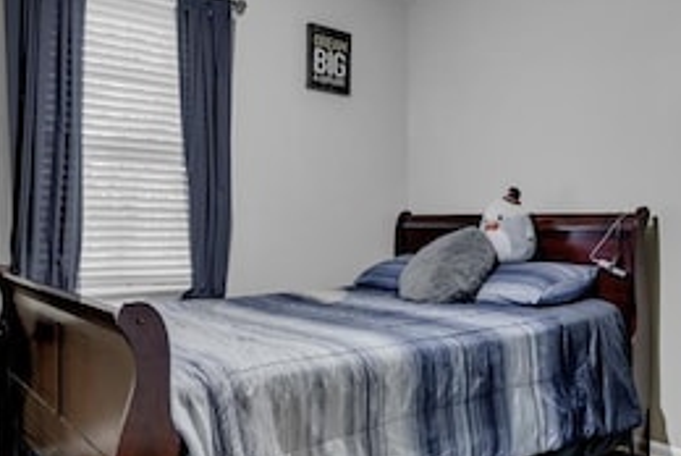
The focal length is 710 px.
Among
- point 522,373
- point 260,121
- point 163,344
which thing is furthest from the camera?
point 260,121

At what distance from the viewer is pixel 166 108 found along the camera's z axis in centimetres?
355

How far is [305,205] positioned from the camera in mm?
4077

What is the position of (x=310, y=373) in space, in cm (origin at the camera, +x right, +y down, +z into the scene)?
(-8, 41, 205)

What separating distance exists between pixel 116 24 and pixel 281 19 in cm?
92

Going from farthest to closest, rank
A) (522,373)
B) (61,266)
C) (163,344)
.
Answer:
(61,266)
(522,373)
(163,344)

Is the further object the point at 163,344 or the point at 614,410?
the point at 614,410

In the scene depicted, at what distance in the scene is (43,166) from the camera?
3154 millimetres

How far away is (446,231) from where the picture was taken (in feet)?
13.2

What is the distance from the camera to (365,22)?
4311 millimetres

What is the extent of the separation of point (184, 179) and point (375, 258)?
135 centimetres

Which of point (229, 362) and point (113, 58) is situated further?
point (113, 58)

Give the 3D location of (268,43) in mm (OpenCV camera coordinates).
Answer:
(-374, -1006, 3898)

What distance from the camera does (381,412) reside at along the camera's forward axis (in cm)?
218

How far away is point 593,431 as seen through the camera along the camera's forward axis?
2.79 m

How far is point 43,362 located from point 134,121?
1.29m

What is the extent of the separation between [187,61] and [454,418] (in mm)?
2192

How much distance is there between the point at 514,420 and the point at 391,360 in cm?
62

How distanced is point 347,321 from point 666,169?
1587mm

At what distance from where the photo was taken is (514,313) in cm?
293

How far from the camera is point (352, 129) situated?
167 inches

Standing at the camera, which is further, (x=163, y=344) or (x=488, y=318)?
(x=488, y=318)

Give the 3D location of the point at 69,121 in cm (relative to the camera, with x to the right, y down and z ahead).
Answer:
(-118, -47, 324)
